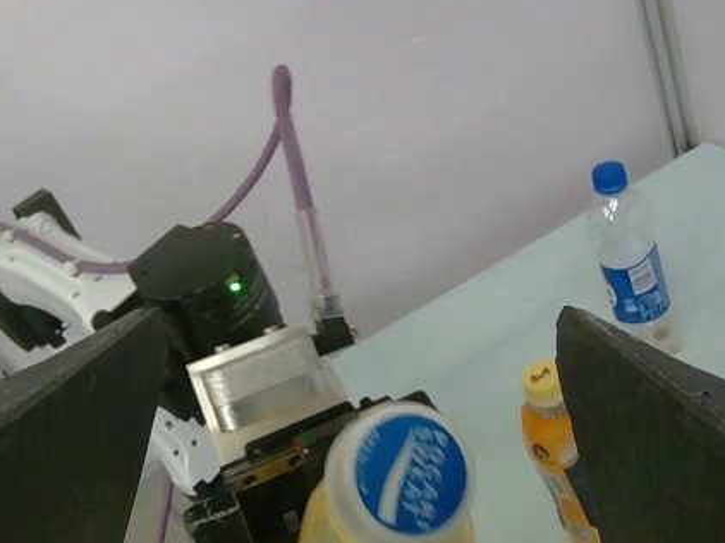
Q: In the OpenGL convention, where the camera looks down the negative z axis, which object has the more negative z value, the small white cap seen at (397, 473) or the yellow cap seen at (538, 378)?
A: The yellow cap.
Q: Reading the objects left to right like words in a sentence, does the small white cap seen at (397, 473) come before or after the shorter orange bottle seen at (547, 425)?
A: Before.
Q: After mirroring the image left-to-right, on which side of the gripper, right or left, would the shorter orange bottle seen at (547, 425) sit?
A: Left.
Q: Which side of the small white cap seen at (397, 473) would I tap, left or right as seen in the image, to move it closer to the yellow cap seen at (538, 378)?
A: Left.
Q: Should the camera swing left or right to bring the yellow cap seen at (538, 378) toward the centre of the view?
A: Right.
